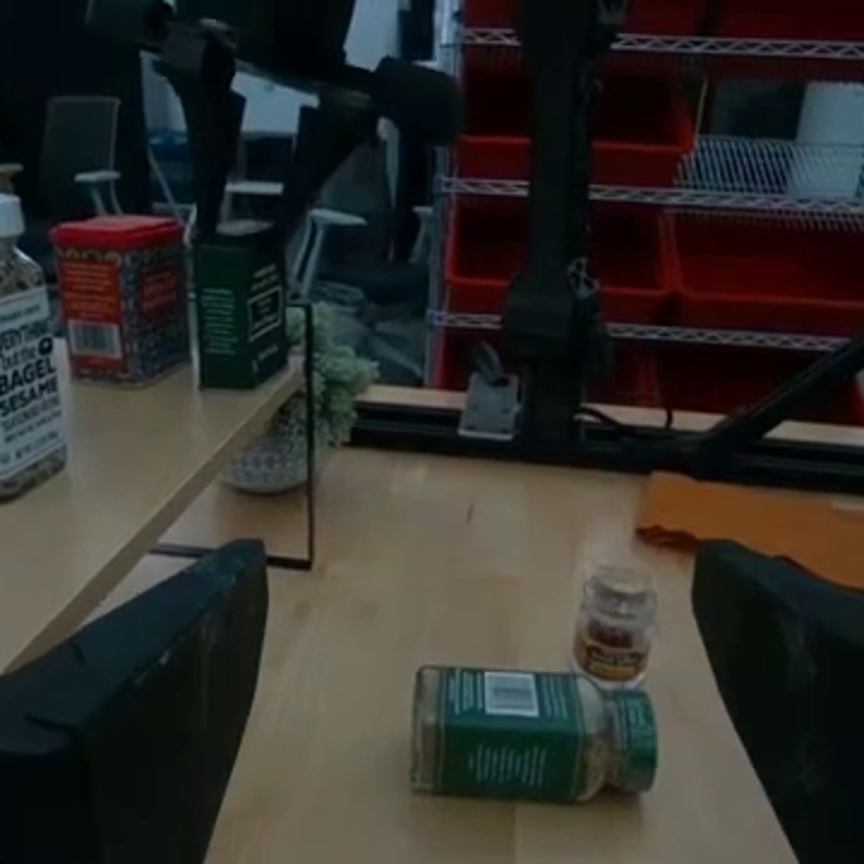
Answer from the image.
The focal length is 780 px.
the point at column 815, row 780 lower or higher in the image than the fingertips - Lower.
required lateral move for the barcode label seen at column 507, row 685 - Right.
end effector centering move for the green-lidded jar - Right by 3.9 cm and down by 17.8 cm.
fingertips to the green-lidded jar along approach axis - 17.3 cm.
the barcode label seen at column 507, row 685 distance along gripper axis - 20.0 cm.
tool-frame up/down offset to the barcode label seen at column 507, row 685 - Down by 17.2 cm.
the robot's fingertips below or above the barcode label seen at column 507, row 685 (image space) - Above.
